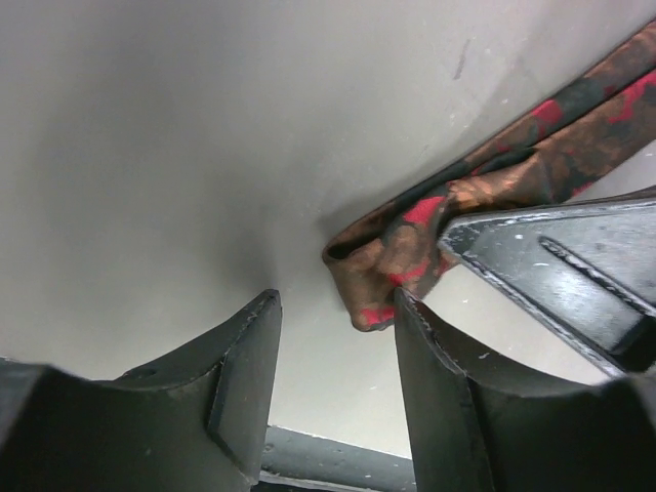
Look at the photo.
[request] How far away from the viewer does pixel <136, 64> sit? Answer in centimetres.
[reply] Roughly 10.9 centimetres.
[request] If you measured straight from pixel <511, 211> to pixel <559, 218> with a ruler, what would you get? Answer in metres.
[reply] Roughly 0.016 metres.
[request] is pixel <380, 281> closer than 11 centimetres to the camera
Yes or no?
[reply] No.
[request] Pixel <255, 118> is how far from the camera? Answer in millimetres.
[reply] Roughly 127 millimetres.
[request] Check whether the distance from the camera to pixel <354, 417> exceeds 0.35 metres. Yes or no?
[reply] No.
